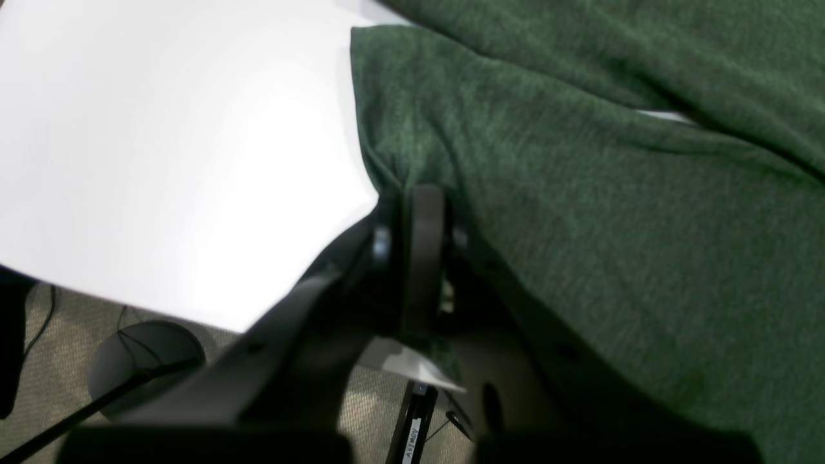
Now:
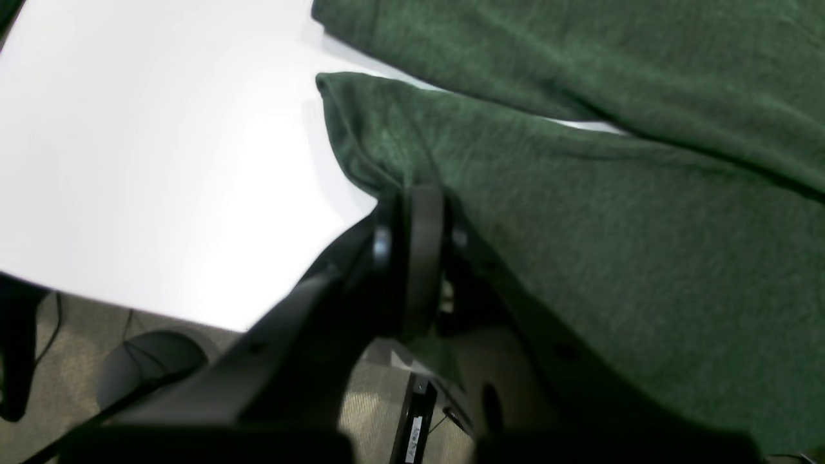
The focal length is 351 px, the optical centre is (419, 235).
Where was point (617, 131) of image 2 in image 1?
[692, 122]
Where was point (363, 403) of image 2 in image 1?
[361, 402]
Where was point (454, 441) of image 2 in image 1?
[453, 443]
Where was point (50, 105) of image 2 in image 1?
[41, 63]
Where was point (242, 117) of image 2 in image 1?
[266, 88]
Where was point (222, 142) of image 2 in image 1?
[242, 116]
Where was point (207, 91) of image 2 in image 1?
[226, 56]
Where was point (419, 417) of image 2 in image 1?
[418, 419]
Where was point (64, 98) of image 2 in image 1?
[57, 56]
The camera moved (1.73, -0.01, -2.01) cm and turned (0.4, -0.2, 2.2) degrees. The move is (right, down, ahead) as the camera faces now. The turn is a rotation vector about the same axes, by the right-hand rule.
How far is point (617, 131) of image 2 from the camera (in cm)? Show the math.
Same point in image 1: (692, 122)
Lens distortion: small
Without the rotation = (692, 122) rotated by (-0.4, 0.2, -2.2) degrees = (689, 114)
Parallax in x = 689 − 617 = 72 px
Pixels from centre = 689 − 419 = 270 px
Depth = (focal length × move right − pixels from centre × move ahead) ÷ parallax = (351 × 1.73 − 270 × (-2.01)) ÷ 72 = (607.23 − (-542.7)) ÷ 72 = 1149.93 ÷ 72 = 16.0 cm
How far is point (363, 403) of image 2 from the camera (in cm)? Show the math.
Same point in image 1: (361, 402)
Lens distortion: small
Without the rotation = (361, 402) rotated by (-0.4, 0.2, -2.2) degrees = (369, 407)
Parallax in x = 369 − 363 = 6 px, too small to triangulate
Depth by eye ≈ 84.3 cm
